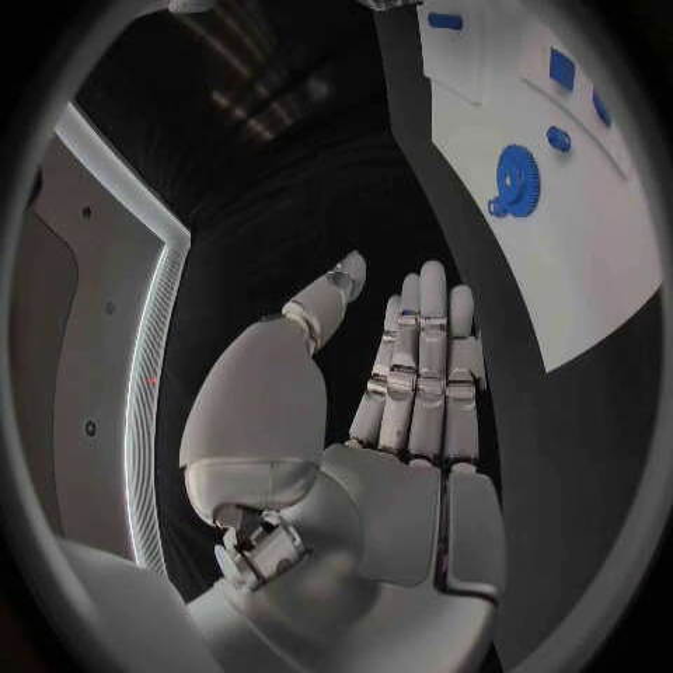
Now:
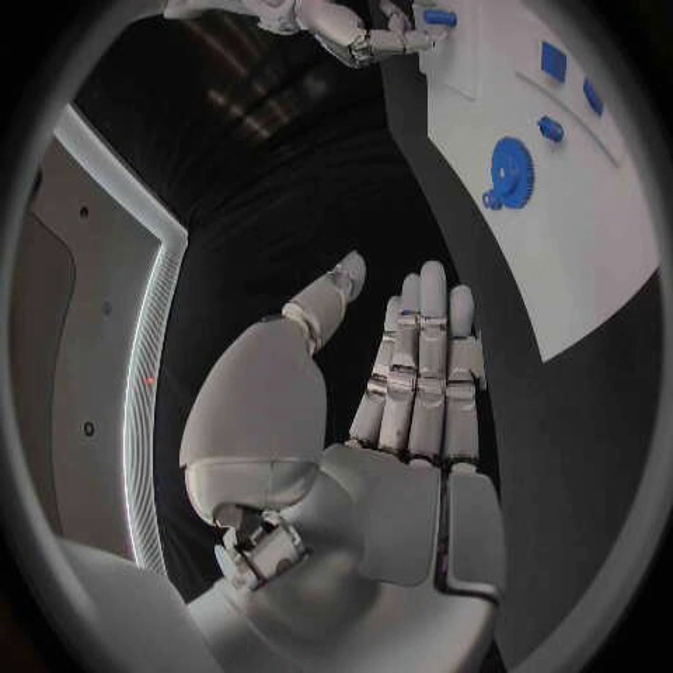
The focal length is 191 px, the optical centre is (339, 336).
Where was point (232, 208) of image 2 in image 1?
[234, 209]
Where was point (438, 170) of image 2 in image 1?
[440, 173]
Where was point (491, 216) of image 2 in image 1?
[495, 222]
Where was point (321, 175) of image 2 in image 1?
[324, 178]
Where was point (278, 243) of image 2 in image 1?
[280, 245]
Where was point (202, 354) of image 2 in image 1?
[204, 354]
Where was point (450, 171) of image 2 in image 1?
[453, 175]
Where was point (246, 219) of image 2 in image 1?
[248, 221]
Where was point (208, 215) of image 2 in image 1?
[210, 216]
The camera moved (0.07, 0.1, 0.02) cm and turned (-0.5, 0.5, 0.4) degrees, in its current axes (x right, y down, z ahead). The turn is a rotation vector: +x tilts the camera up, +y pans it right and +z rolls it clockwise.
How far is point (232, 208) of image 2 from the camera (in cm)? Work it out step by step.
Match in image 1: (234, 209)
Lens distortion: too large to triangulate
Depth by eye ≈ 122.6 cm
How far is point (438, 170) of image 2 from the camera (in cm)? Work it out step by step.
Match in image 1: (440, 173)
Lens distortion: too large to triangulate
Depth by eye ≈ 27.6 cm
